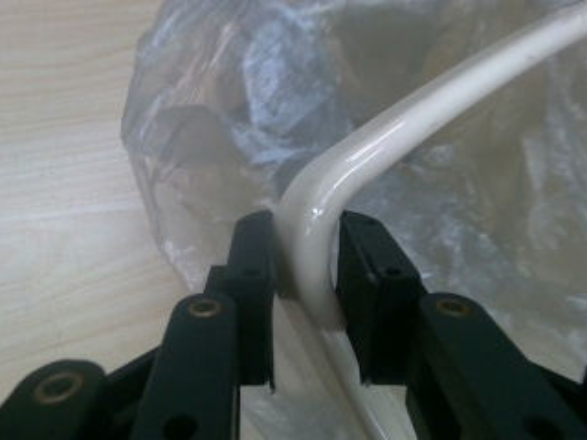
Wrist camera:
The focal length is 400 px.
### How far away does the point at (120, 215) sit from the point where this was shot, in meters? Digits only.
0.242

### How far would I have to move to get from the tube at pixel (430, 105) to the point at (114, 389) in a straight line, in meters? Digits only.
0.091

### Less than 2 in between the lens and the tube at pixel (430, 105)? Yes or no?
No

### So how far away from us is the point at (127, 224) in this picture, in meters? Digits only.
0.242

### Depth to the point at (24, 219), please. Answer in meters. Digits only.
0.225

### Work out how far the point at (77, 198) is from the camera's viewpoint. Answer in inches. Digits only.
9.3

